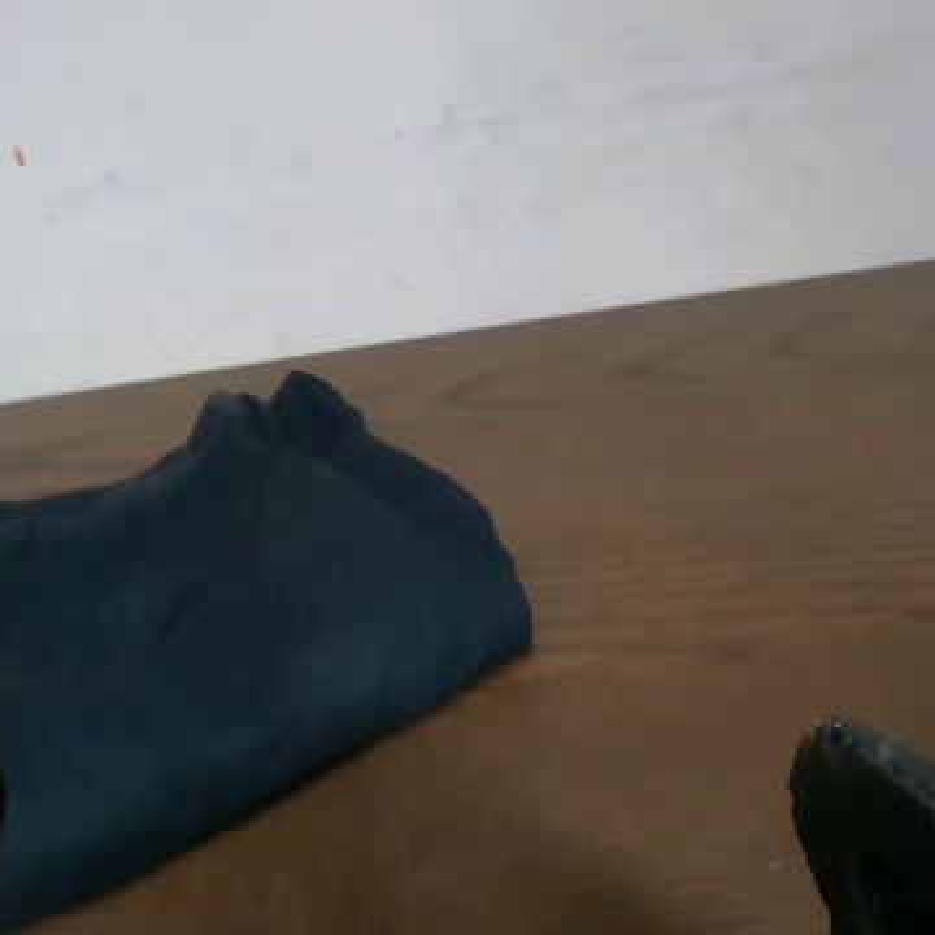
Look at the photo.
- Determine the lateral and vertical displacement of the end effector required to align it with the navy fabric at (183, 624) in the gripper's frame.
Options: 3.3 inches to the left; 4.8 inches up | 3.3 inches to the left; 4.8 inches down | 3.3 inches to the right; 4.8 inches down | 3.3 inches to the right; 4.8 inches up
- 3.3 inches to the left; 4.8 inches down
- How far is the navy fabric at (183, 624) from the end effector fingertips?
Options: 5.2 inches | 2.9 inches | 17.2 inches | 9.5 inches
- 9.5 inches
